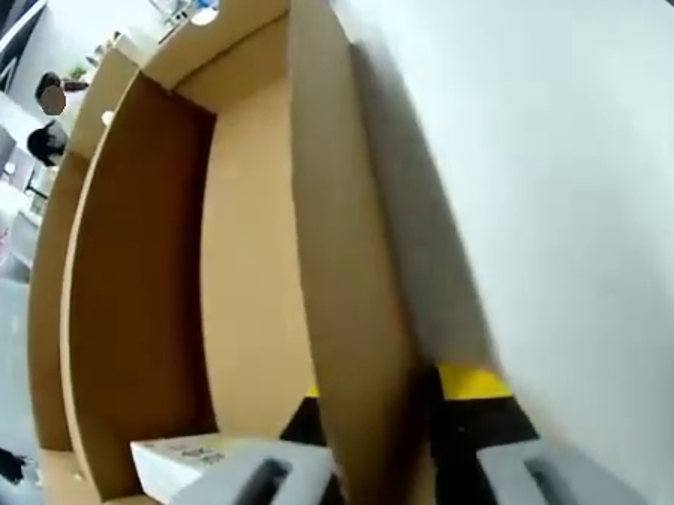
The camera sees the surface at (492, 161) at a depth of 132 mm.
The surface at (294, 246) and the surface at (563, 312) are 134 mm apart.
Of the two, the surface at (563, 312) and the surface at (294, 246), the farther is the surface at (294, 246).
